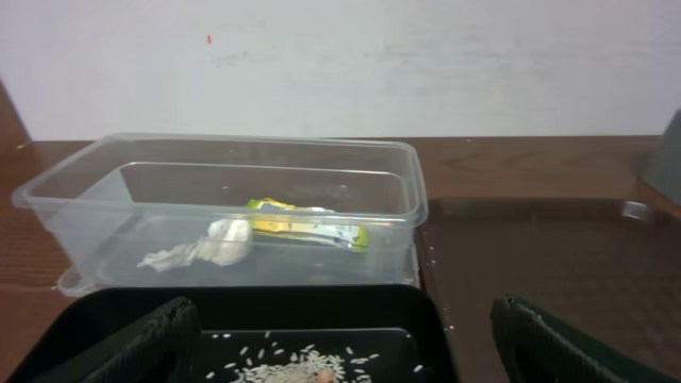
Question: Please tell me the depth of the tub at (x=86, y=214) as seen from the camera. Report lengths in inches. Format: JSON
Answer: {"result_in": 10.4}

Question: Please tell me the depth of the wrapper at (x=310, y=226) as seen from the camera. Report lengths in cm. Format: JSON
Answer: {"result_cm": 25.0}

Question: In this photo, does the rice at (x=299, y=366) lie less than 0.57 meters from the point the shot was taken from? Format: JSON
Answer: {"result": true}

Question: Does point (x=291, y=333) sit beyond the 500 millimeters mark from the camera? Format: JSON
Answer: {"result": false}

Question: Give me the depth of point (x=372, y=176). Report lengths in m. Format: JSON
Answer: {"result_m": 0.356}

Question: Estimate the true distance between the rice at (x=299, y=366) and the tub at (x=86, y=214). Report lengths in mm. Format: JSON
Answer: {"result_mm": 200}

